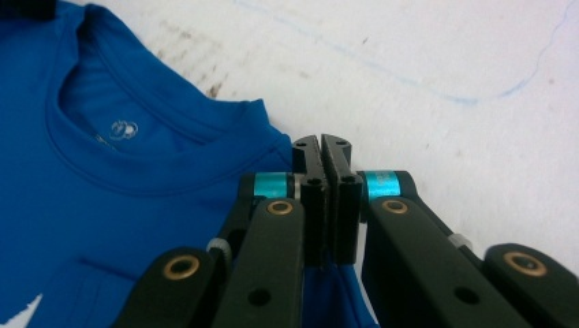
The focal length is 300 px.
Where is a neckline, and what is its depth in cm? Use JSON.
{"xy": [137, 174], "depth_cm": 12.2}
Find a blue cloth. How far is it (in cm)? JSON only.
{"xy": [127, 152], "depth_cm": 12.7}
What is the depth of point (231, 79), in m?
0.151
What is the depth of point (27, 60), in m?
0.163
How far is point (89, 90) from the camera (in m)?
0.149
